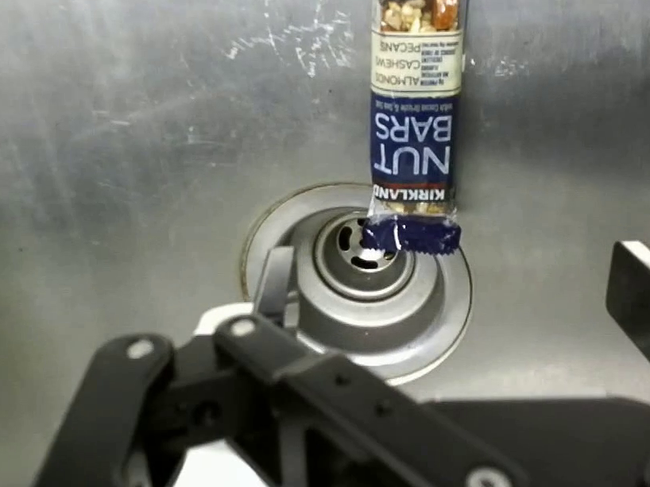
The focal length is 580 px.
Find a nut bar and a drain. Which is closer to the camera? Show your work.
Nut bar: at (418, 121), depth ≈ 22.2 cm
Drain: at (364, 288), depth ≈ 31.5 cm
Depths: 22.2 < 31.5
Closer to the camera: nut bar
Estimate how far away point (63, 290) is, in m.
0.301
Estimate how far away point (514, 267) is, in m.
0.264
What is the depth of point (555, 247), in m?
0.256
